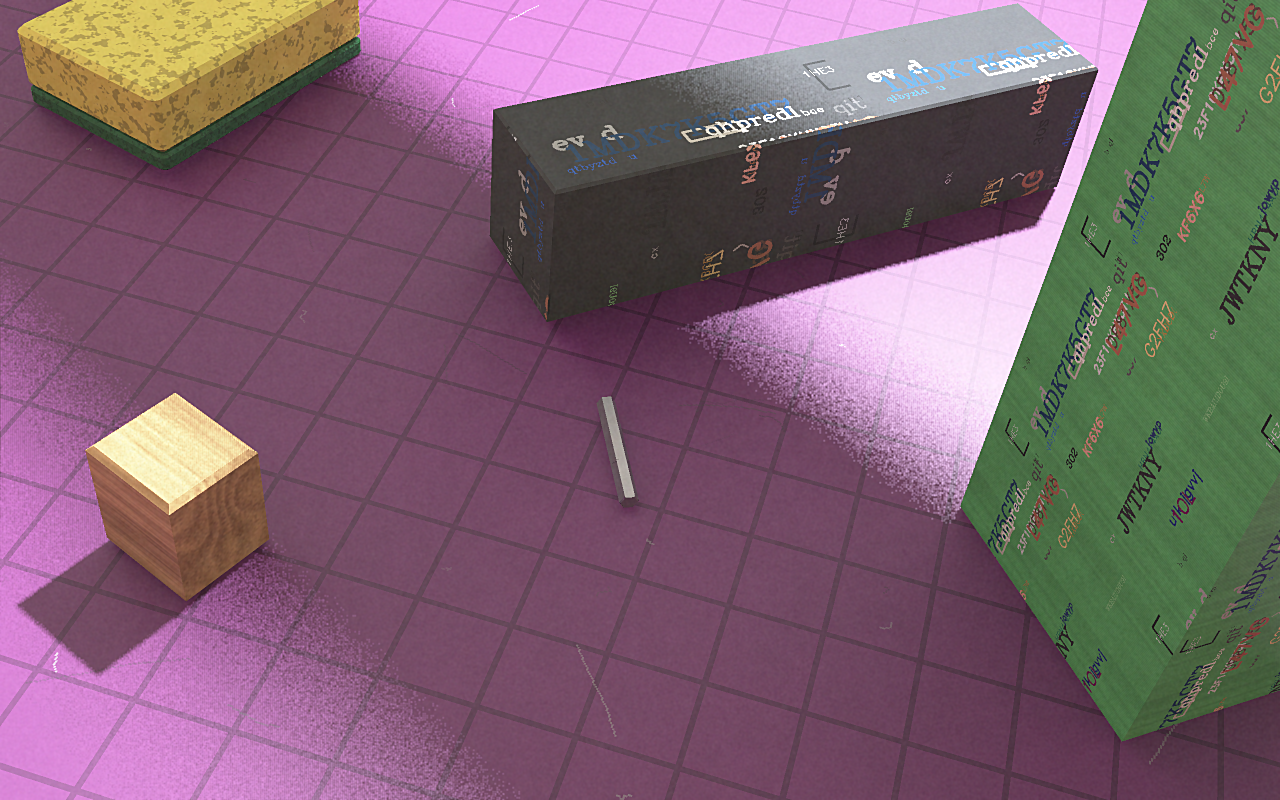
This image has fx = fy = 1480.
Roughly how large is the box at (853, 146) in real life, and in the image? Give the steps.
True size ≈ 18.8 cm
Edge pixels: (490, 221), (1087, 99)
Size in the image = sqrt((1087 - 490)^2 + (221 - 99)^2) = 609 px
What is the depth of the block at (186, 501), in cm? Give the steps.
True size ≈ 4.0 cm
Edge pixels: (128, 423), (233, 564)
Size in the image = sqrt((233 - 128)^2 + (564 - 423)^2) = 176 px
Distance from the camera = focal length * true size / size in the image = 1480 * 4.0 / 176 = 33.6 cm
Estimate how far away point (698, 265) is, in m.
0.424
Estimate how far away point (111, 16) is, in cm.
45.2
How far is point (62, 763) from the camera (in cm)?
30.3
